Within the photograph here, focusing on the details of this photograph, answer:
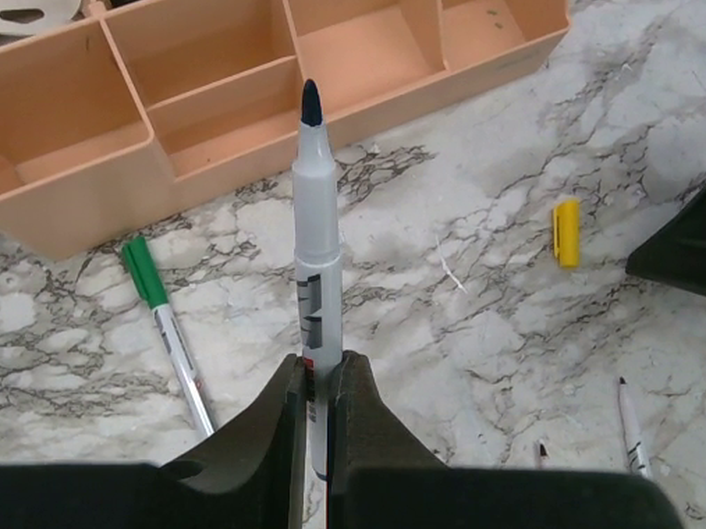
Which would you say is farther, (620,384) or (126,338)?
(620,384)

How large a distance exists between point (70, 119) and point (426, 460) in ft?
0.940

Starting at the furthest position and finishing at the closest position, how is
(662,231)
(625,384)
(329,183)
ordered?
(625,384) > (662,231) > (329,183)

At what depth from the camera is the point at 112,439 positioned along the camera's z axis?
28.3 centimetres

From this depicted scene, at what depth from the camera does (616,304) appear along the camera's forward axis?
33.3 centimetres

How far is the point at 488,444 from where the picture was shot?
305 mm

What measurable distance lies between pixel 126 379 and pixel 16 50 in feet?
0.539

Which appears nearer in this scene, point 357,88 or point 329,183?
point 329,183

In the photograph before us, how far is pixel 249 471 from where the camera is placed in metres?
0.071

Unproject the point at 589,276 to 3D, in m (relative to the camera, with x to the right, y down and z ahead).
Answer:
(0.145, 0.007, 0.335)

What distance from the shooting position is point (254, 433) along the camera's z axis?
0.089 m

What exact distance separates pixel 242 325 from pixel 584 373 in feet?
0.663

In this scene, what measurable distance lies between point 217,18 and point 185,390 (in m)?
0.189

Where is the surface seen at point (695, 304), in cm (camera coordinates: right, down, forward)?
(21.4, 2.5, 33.8)

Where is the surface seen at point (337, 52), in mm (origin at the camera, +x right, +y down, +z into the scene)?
(-9, -121, 320)

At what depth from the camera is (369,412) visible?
3.91 inches

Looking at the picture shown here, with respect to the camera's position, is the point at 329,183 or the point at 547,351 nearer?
the point at 329,183

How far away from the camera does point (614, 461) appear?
310mm

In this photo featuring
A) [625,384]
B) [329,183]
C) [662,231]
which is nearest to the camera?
[329,183]

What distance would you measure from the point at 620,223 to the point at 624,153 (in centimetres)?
4.8

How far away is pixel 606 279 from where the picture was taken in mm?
335

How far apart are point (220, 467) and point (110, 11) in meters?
0.234

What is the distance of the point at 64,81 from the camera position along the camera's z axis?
26.5 cm
